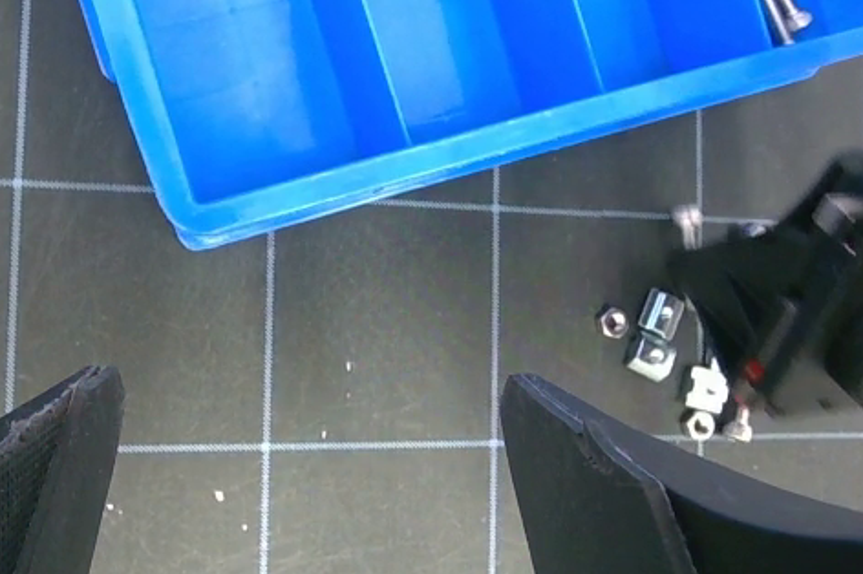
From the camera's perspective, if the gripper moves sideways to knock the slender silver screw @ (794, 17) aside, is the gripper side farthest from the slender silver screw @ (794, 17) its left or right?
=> left
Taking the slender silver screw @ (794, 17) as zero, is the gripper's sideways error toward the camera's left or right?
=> left
